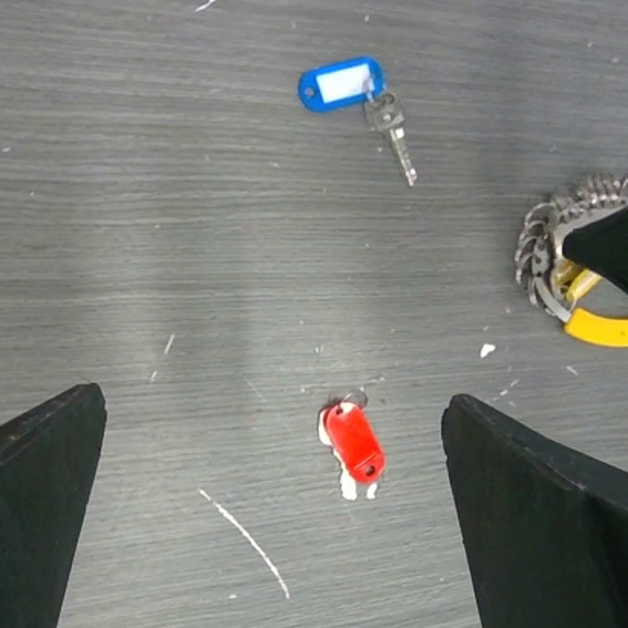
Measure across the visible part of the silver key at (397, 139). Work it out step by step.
True size ~ 4.7 cm
Edges: (377, 99), (416, 177)
Size in pixels = sqrt((416 - 377)**2 + (177 - 99)**2) = 87 px
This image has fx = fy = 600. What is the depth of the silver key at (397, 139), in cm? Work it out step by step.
Depth = focal length * true size / size in pixels = 600 * 4.7 / 87 = 32.4 cm
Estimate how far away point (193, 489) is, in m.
0.302
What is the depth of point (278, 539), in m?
0.316
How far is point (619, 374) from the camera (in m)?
0.382
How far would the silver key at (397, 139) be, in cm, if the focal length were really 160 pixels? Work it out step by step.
Depth = focal length * true size / size in pixels = 160 * 4.7 / 87 = 8.6 cm
